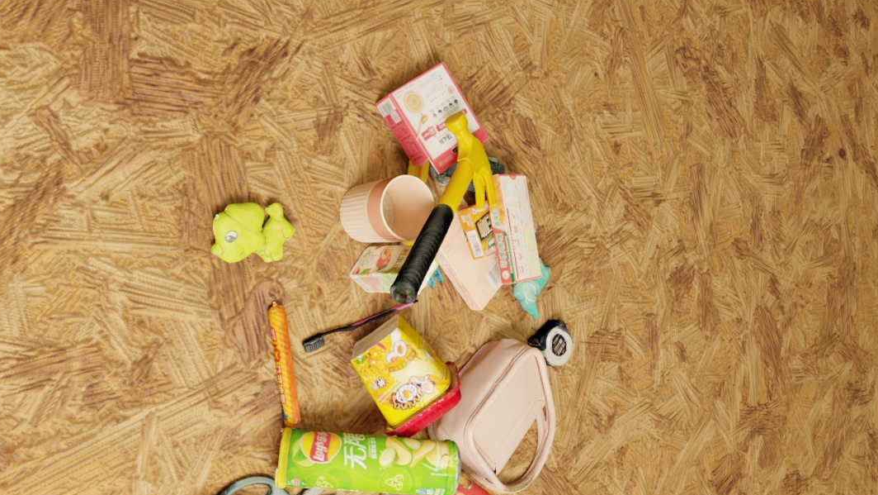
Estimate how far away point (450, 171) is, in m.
1.092
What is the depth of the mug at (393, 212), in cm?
98.7
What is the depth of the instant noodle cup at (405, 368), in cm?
98.3
